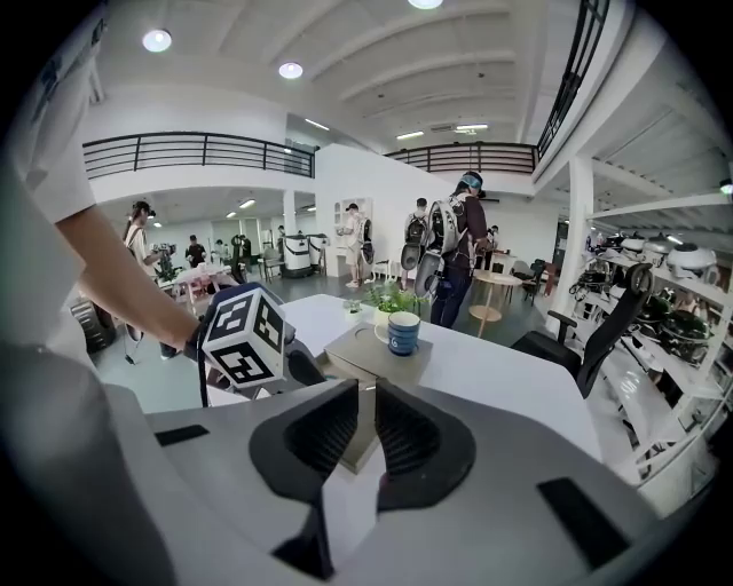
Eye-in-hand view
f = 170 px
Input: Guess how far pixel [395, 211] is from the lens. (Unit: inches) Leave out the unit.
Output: 136.1
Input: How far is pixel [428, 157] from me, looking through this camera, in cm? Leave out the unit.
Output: 400.2
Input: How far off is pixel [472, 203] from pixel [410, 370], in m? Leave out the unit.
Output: 1.382
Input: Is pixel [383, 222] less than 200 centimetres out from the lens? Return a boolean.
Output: false
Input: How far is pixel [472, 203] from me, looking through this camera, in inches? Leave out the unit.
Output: 44.7
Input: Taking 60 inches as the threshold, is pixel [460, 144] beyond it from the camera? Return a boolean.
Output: true
